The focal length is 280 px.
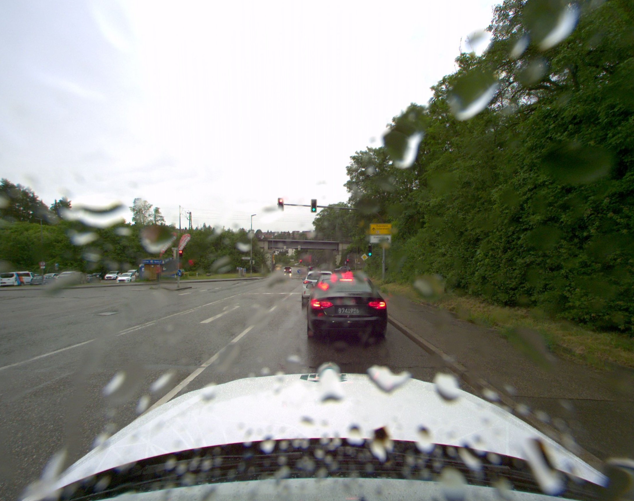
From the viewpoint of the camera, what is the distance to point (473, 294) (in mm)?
10032

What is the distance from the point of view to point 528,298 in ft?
23.4

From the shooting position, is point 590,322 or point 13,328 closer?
point 590,322

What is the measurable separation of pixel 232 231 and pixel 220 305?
6292 cm

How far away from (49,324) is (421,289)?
1425 centimetres

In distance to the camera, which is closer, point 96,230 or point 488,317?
point 488,317

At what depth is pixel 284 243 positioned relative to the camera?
260ft

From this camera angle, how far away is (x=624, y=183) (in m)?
4.77

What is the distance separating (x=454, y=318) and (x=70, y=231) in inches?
3105

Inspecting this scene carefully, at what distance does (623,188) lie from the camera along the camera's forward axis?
4795mm

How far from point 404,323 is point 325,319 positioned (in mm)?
2479

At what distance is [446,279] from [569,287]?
580 cm

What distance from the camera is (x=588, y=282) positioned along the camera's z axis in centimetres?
533

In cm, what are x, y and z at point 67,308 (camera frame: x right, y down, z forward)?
(-1093, 252, 1228)

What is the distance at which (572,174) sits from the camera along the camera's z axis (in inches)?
231

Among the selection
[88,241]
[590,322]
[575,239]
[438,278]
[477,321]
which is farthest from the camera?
[88,241]

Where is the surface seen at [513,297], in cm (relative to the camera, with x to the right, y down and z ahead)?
(537, 128, 762)

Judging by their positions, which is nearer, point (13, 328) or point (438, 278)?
point (13, 328)

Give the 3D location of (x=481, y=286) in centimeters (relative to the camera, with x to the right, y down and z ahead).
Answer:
(517, 112, 876)

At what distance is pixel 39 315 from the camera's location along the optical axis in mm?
10088

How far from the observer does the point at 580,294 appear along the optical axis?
5473mm

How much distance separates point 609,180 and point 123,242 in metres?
64.5

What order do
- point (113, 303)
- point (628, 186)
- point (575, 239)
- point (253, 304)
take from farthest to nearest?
point (113, 303) > point (253, 304) > point (575, 239) > point (628, 186)
